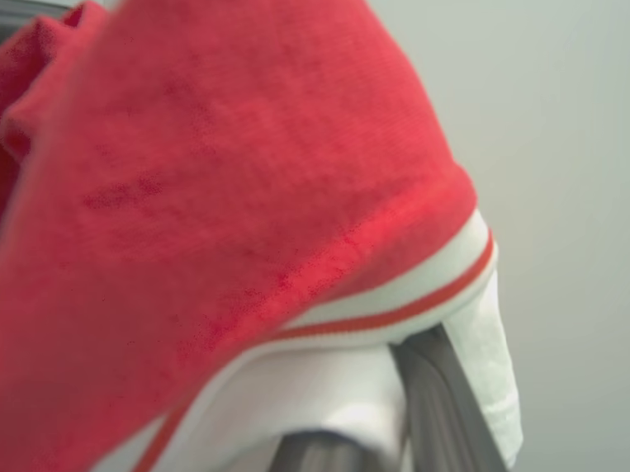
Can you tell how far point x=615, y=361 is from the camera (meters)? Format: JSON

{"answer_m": 0.464}

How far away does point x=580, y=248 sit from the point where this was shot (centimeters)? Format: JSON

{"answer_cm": 46.8}

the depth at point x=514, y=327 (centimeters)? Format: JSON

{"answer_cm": 51.2}

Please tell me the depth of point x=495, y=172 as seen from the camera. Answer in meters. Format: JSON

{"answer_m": 0.498}

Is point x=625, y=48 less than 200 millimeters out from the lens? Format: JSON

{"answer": false}

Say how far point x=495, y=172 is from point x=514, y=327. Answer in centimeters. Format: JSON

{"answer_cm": 20.9}

